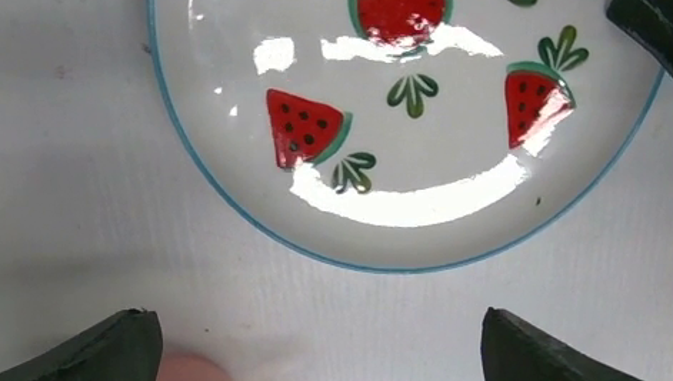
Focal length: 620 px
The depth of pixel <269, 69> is 25.5 cm.
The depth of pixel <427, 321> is 30.4 cm.
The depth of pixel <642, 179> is 29.8 cm.
